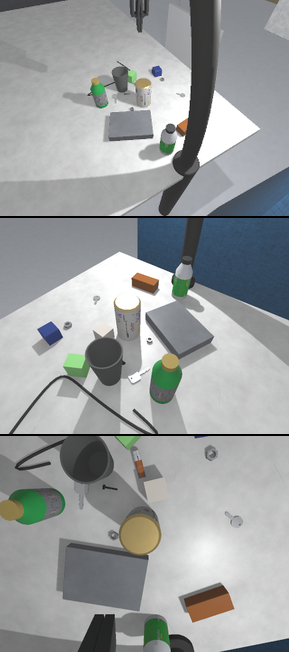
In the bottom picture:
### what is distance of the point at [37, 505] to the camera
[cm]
The point at [37, 505] has a depth from the camera of 33.9cm.

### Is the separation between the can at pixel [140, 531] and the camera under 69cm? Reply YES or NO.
YES.

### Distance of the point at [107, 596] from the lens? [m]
The range from the camera to the point at [107, 596] is 0.462m.

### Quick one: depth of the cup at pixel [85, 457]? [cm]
The cup at pixel [85, 457] sits 39.7cm from the camera.

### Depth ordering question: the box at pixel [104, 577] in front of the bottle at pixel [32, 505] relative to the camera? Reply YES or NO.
NO.

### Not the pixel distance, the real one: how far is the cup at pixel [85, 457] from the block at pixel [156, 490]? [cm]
In the real scene, the cup at pixel [85, 457] and the block at pixel [156, 490] are separated by 14.5cm, point to point.

